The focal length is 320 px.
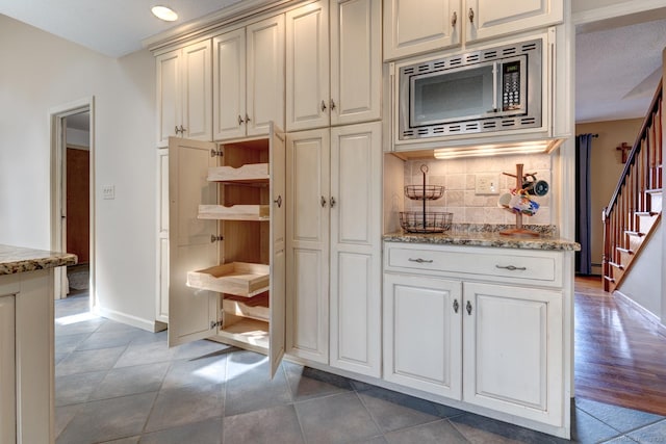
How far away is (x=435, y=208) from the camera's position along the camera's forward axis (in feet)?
7.01

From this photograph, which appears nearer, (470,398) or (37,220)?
(470,398)

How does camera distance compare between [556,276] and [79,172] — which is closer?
[556,276]

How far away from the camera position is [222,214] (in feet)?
7.17

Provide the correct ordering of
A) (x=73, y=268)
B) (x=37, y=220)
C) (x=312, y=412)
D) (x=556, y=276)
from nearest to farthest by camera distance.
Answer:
(x=556, y=276) → (x=312, y=412) → (x=37, y=220) → (x=73, y=268)

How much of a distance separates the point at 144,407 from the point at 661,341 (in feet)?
12.3

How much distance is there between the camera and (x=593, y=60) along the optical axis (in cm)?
319

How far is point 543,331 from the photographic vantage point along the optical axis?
149 centimetres

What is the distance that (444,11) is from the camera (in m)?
1.72

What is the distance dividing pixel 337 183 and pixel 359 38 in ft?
2.80

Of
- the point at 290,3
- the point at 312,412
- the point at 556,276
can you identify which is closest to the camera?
the point at 556,276

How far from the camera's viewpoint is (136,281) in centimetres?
295

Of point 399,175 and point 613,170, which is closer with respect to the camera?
point 399,175

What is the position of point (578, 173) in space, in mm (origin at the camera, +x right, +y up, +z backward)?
(4153, 829, -5484)

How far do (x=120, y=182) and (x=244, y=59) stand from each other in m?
1.73

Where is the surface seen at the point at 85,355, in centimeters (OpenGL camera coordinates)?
(-183, -98, -239)

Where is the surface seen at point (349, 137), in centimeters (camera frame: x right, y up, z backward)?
(10, 50, -193)

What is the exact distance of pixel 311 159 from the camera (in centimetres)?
204

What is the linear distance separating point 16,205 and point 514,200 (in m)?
5.26

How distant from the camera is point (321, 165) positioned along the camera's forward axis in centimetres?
201

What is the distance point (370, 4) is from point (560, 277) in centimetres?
176

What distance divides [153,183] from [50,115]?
1897 mm

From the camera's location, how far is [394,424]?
1626 mm
